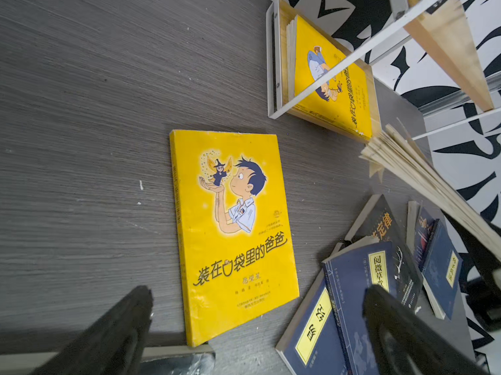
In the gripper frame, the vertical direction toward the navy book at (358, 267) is down.
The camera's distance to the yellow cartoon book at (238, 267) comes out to 25.8 centimeters.
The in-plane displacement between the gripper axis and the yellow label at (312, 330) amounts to 8.0 centimeters right and 23.0 centimeters down.
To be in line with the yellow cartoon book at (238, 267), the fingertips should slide 1.9 centimeters left.
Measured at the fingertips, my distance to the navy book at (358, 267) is 33.0 centimeters.
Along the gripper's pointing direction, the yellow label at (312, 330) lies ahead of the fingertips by 11.9 centimeters.
